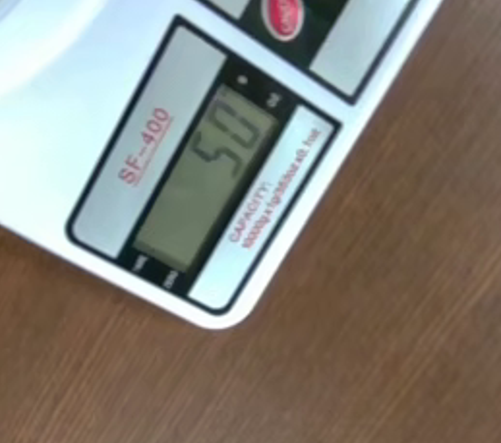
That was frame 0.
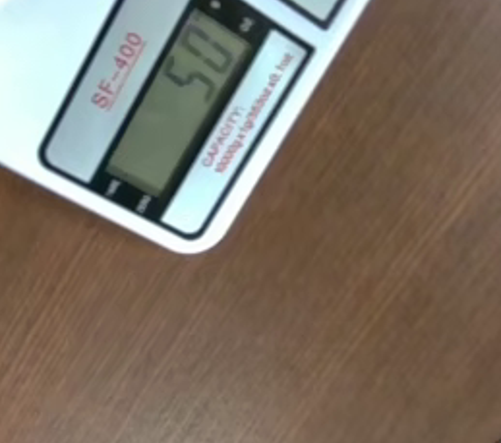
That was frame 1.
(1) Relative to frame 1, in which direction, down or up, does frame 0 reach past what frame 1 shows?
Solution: Up
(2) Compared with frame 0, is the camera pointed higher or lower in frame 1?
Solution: Lower
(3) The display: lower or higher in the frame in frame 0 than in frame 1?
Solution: Lower
